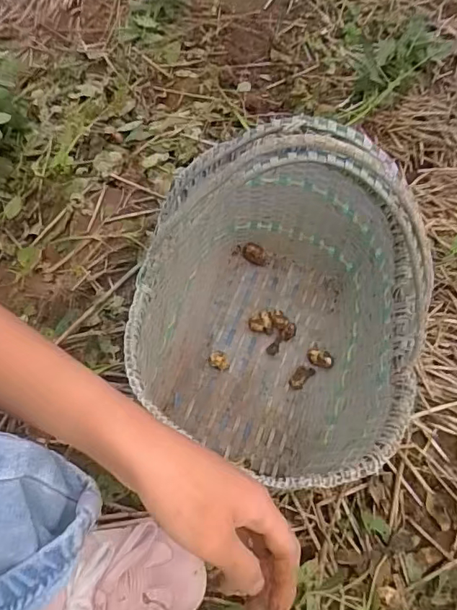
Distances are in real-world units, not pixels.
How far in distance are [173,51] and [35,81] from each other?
0.904ft

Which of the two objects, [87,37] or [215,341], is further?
[87,37]

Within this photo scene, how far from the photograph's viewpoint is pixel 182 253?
54.4cm

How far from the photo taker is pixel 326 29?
89.2 cm

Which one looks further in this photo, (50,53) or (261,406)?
(50,53)

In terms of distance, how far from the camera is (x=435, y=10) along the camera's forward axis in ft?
3.007

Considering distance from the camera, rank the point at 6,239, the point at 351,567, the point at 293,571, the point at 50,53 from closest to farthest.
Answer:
the point at 293,571
the point at 351,567
the point at 6,239
the point at 50,53

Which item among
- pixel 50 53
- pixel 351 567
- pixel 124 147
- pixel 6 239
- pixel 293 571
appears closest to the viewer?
pixel 293 571

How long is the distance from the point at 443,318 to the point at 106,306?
420mm

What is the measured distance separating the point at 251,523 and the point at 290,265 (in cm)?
41.7

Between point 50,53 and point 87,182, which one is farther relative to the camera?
point 50,53

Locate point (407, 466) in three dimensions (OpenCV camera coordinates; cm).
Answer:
(20.3, 18.3, 55.0)

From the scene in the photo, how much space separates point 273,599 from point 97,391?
155 millimetres

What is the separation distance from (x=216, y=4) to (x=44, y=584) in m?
0.992

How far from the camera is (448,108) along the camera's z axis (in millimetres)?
798

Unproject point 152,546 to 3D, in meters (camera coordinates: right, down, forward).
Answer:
(-0.076, 0.239, 0.485)

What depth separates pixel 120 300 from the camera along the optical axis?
60.9 centimetres

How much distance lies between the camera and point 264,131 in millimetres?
347

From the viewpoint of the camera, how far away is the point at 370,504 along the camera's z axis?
1.756 ft

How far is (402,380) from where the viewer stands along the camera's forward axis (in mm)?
421

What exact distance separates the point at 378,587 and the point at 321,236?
38.7cm

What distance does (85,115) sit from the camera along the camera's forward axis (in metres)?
0.840

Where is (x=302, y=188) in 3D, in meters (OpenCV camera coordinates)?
(0.085, -0.133, 0.558)
